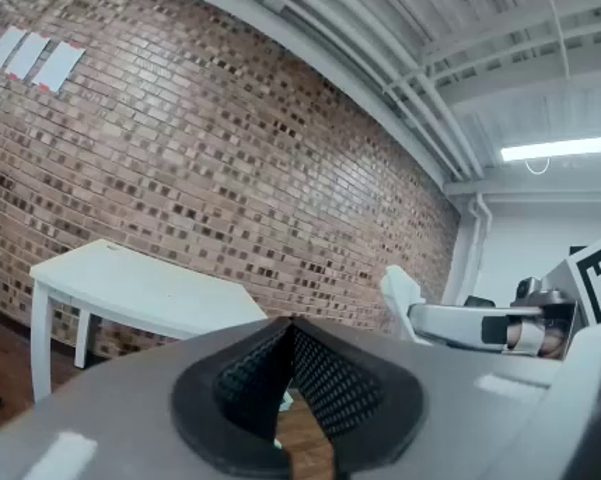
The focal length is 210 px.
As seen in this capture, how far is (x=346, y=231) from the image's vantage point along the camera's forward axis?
1.61 metres

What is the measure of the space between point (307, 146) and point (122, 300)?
1306mm

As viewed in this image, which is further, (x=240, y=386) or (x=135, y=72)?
(x=135, y=72)

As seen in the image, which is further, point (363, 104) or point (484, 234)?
point (484, 234)

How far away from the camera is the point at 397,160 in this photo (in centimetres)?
189.0

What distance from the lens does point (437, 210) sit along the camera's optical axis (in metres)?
2.46

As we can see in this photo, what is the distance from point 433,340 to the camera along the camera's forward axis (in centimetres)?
14.8

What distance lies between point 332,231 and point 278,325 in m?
1.45

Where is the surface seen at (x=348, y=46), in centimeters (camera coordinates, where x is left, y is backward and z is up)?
(-36.9, -113.8, 137.5)

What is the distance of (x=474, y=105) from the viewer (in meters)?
1.38

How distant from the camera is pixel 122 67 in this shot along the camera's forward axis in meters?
0.68

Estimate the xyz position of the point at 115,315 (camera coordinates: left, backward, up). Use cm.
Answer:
(47.4, -43.1, -21.4)

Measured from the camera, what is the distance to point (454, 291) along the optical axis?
2.78 meters

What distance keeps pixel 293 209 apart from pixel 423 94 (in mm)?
1700

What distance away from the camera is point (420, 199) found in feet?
7.19

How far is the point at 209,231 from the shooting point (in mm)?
1085

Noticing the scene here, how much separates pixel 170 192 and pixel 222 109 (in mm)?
556

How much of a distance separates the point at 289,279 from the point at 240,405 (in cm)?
133.5

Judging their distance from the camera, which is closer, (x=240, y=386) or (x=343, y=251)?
(x=240, y=386)

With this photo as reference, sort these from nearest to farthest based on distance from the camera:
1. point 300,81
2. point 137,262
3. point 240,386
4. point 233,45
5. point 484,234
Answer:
point 240,386 < point 137,262 < point 233,45 < point 300,81 < point 484,234

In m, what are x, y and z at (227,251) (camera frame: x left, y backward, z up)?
(0.409, -1.154, -0.069)

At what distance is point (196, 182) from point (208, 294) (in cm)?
58.5

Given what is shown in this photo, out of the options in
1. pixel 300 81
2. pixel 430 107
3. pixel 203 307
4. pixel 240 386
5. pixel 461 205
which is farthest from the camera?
pixel 461 205
